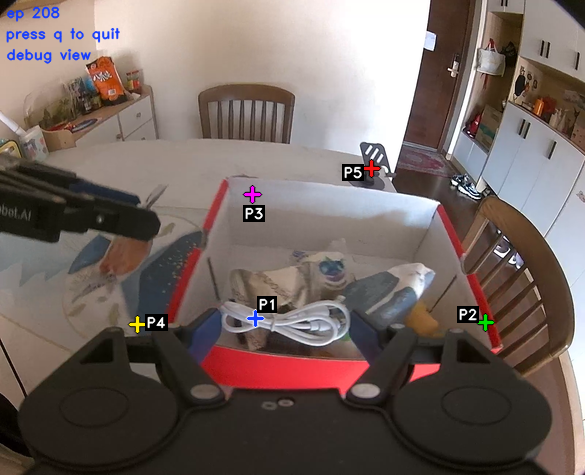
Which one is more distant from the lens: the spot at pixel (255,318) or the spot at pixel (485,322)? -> the spot at pixel (485,322)
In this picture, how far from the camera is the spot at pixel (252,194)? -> 33.1 centimetres
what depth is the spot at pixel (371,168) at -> 49.0 centimetres
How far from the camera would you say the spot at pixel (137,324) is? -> 28.8 centimetres
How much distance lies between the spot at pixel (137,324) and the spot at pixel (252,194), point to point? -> 21.7 centimetres
